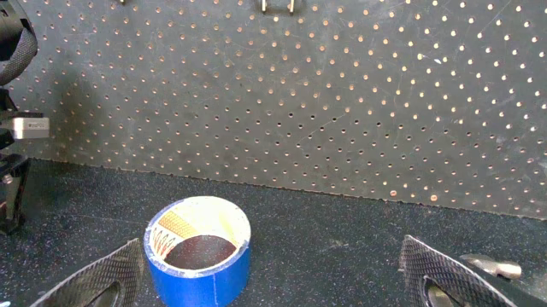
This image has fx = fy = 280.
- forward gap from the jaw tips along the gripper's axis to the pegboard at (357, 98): 23.8 centimeters.
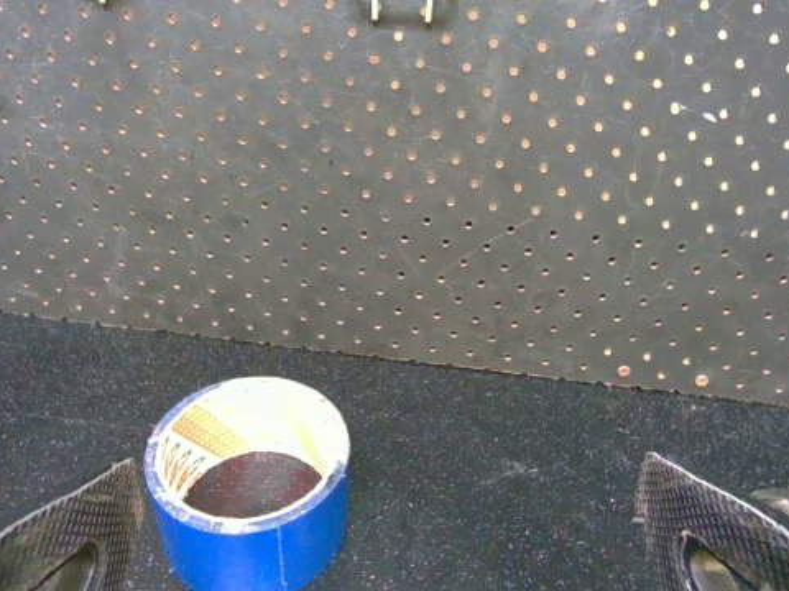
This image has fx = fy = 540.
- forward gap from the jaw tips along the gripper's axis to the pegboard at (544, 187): 23.9 centimeters.
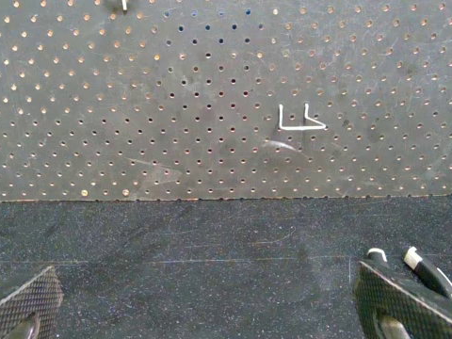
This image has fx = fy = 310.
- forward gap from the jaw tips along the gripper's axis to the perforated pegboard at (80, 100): 24.7 centimeters.
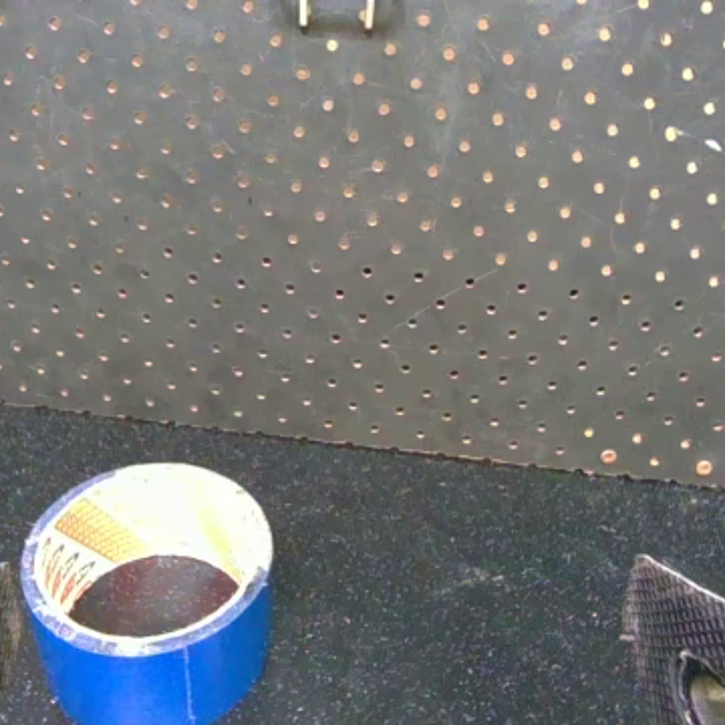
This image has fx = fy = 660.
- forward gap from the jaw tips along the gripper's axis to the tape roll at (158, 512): 14.6 centimeters.
